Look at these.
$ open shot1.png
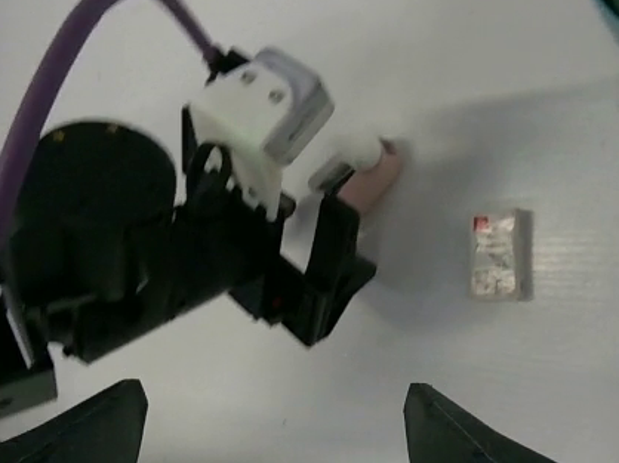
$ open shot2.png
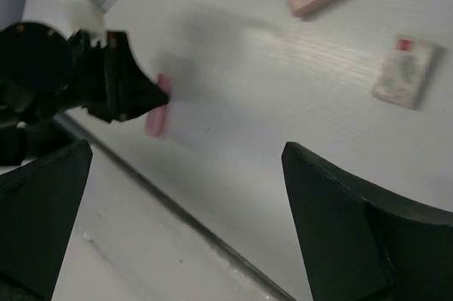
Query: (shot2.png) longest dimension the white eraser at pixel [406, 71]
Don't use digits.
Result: Five centimetres.
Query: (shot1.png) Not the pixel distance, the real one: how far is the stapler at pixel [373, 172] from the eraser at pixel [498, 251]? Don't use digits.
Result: Ten centimetres.
